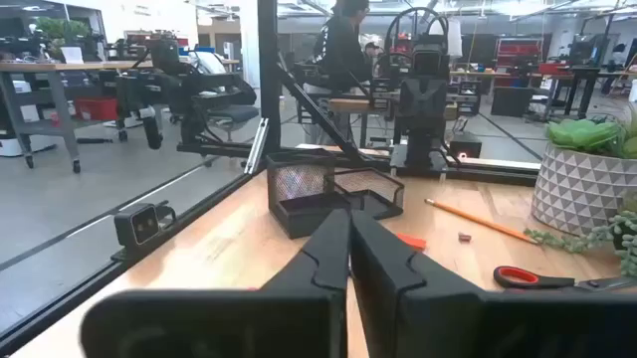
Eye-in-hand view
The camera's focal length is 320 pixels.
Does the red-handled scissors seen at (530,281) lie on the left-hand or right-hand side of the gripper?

Right.

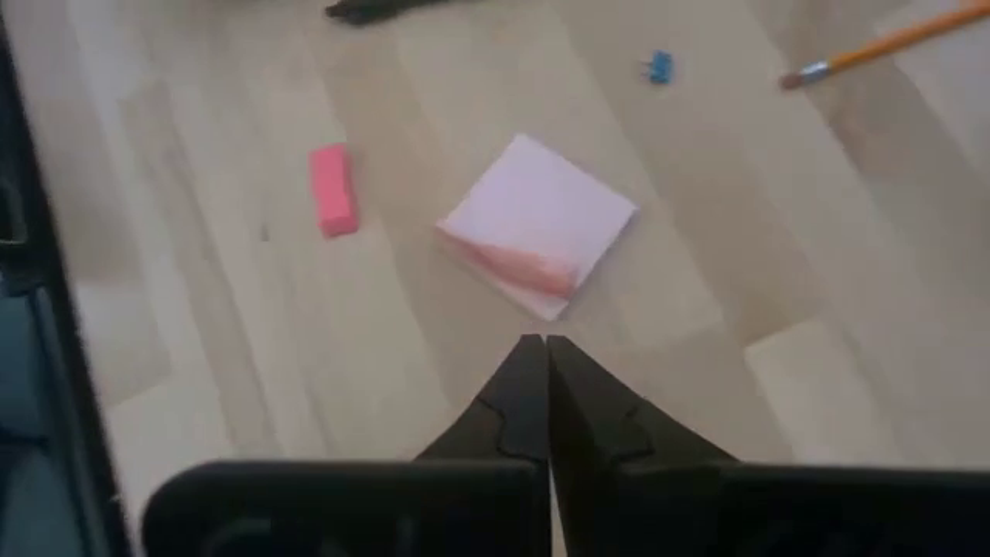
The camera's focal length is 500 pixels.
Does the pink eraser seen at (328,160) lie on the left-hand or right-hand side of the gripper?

Left.

